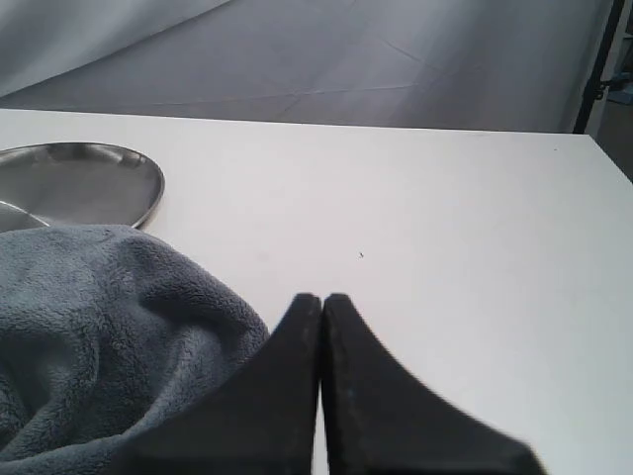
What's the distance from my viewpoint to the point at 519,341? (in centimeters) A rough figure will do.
35 cm
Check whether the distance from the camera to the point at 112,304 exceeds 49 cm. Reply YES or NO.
NO
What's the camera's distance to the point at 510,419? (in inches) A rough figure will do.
12 in
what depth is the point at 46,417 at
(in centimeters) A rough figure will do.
24 cm
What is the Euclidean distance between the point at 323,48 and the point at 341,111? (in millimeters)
137 mm
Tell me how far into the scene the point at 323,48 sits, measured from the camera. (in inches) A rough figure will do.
40 in
